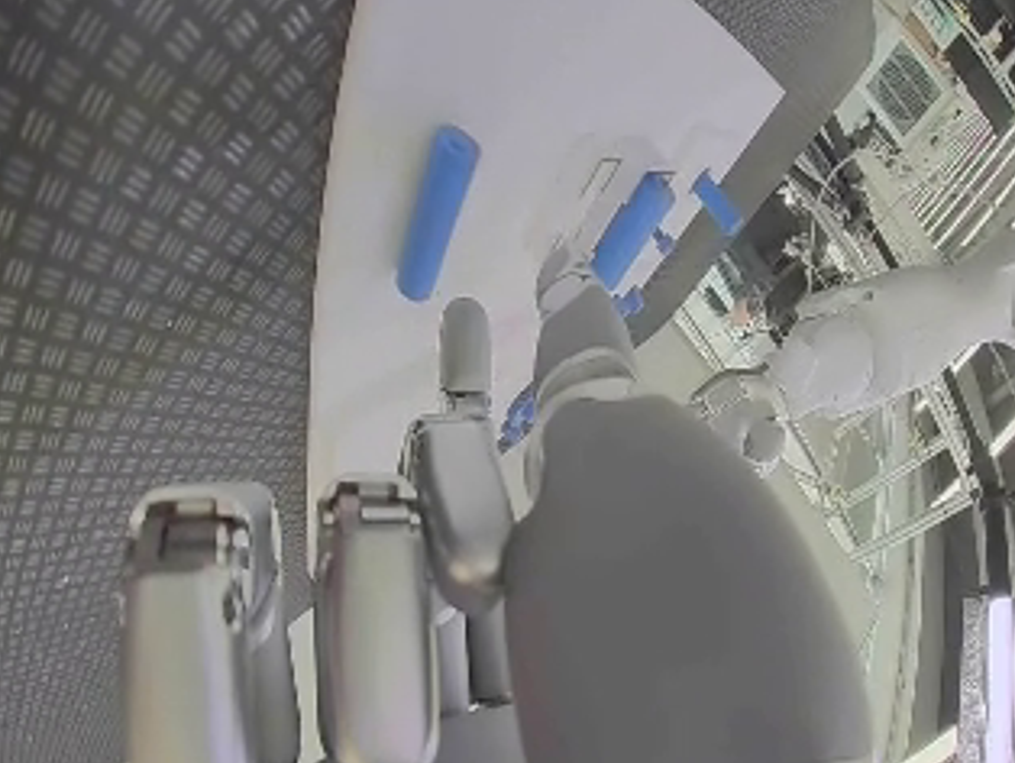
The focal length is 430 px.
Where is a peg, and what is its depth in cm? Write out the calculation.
Pixel: (441, 211)
Endpoints: (412, 298), (460, 130)
Size in the image = √((460 − 412)² + (298 − 130)²) = 175 px
True size ≈ 5.0 cm
Depth = focal length × true size / size in the image = 430 × 5.0 / 175 = 12.3 cm
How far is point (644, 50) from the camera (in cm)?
15.0
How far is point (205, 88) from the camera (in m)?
0.064
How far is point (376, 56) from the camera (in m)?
0.087
